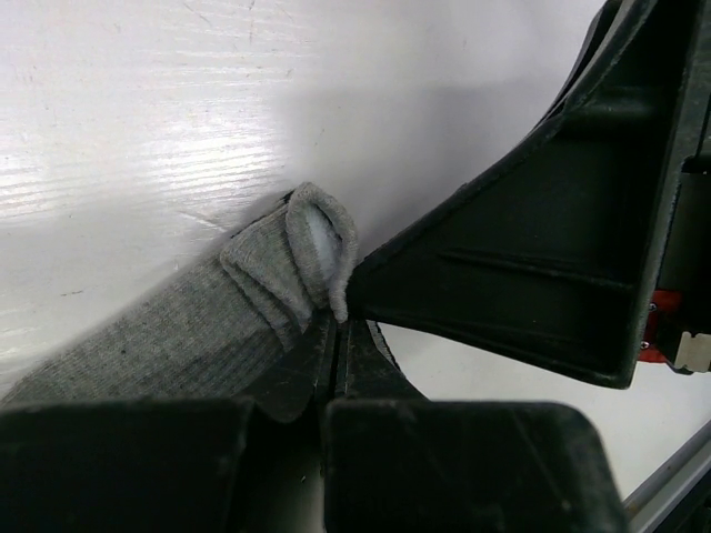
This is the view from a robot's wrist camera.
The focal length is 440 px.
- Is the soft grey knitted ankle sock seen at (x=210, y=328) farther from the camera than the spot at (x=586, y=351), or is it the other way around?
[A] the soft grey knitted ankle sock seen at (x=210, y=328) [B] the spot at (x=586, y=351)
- [A]
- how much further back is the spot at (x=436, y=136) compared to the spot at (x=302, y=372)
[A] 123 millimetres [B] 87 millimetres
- [B]
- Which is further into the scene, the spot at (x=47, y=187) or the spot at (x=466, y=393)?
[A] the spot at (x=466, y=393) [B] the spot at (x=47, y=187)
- [A]
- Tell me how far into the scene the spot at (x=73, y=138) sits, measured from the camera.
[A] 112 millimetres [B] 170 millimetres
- [A]
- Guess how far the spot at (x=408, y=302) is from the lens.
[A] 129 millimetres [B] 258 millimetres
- [A]
